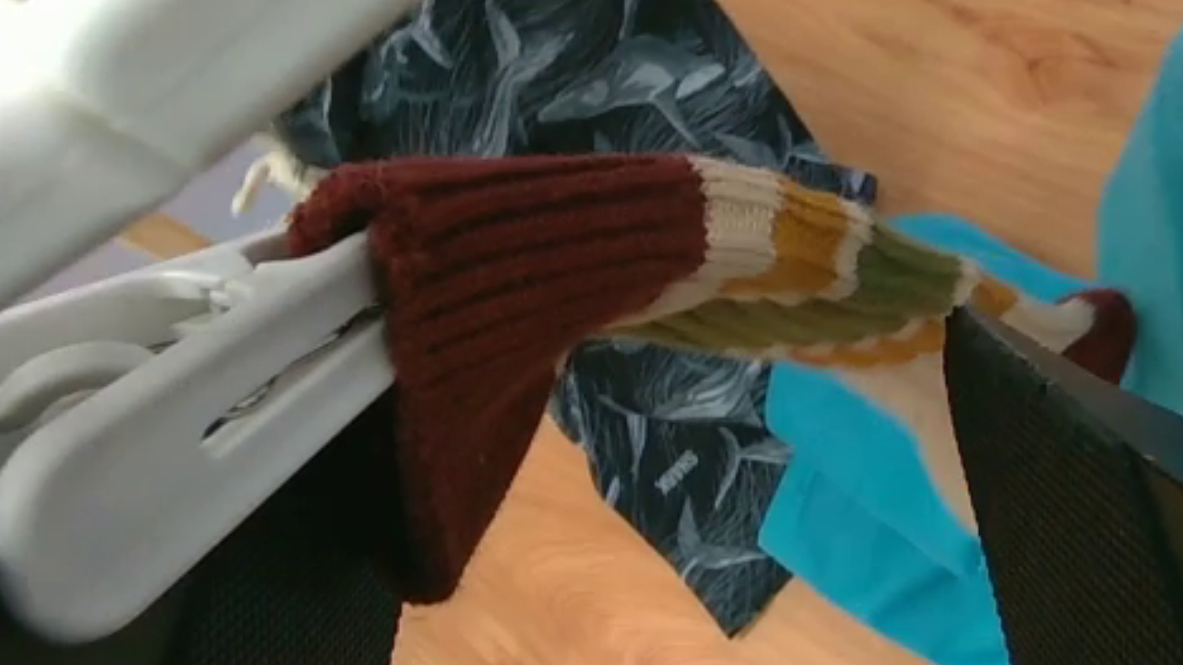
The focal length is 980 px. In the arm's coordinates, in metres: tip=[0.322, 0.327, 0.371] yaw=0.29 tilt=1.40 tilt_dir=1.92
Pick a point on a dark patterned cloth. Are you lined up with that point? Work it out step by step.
Dark patterned cloth: at (673, 420)
Where the gripper would land if it went straight down: (956, 622)
Gap right in the picture ≈ -0.126 m
Gap up in the picture ≈ 0.097 m
Picture right, in the arm's axes = (cos(yaw), sin(yaw)) = (cos(0.29), sin(0.29)) = (0.958, 0.286)
Picture up, in the arm's axes = (-sin(yaw), cos(yaw)) = (-0.286, 0.958)
Move = gap right × picture right + gap up × picture up = -0.126 × (0.958, 0.286) + 0.097 × (-0.286, 0.958) = (-0.148, 0.057) m
Target = tip + move = (0.322, 0.327) + (-0.148, 0.057) = (0.174, 0.384) m
Length of the move = √((-0.148)² + 0.057²) = 0.159 m
Lined up (within 0.02 m)? 0.159 ≥ 0.02, so no
